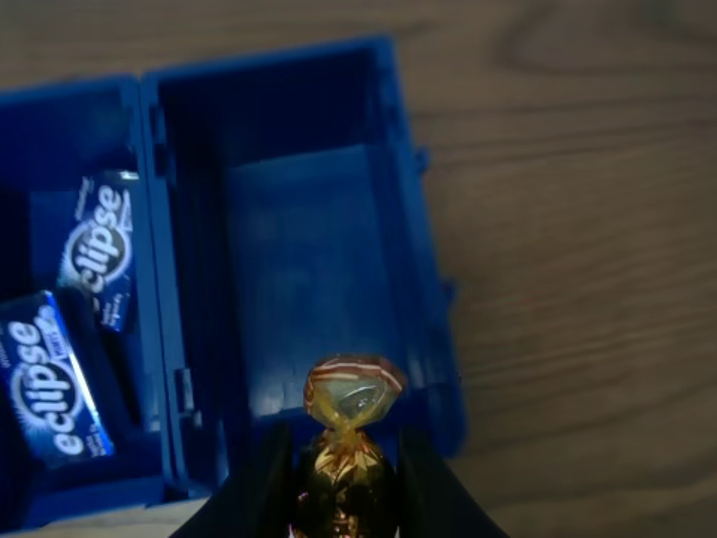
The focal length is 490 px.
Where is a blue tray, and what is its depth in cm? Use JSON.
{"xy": [287, 277], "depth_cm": 25.3}
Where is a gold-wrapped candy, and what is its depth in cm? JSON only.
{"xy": [347, 487], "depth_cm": 8.3}
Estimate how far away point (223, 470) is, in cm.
19.2
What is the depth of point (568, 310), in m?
0.257
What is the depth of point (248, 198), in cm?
26.1
